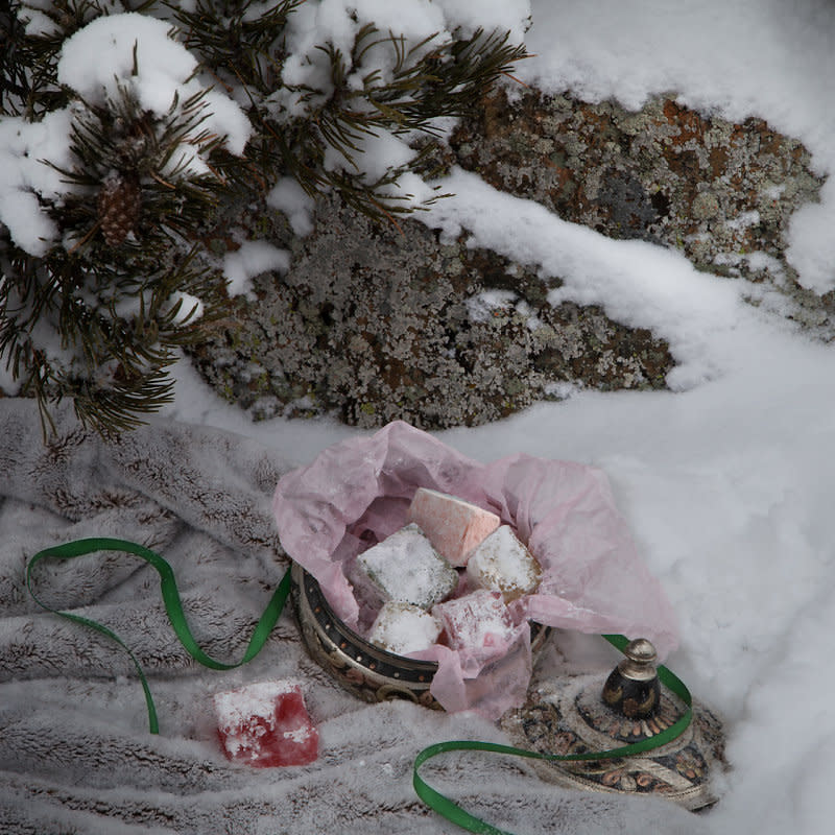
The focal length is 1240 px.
Input: How long is the ornate metal tin at (364, 655) please?
Output: 10.2 cm
Input: Edge to edge, how wide is the white powdered candy cube at (408, 569)?
Output: 3.2 cm
